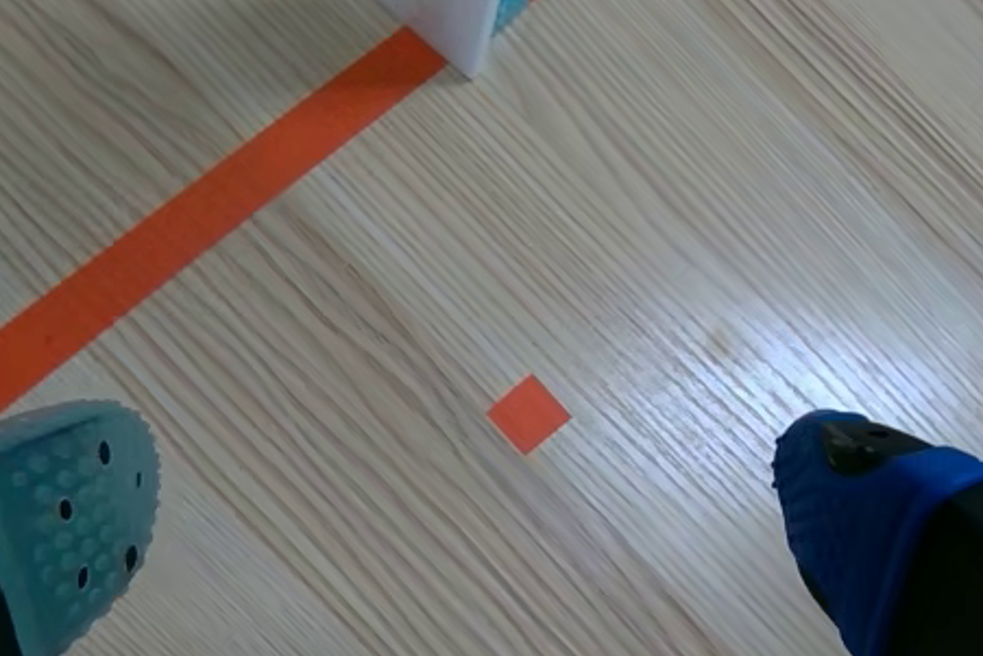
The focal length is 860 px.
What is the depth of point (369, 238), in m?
0.274
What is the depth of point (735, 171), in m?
0.301
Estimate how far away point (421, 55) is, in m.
0.288
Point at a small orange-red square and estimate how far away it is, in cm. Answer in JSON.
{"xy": [528, 415], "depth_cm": 27.3}
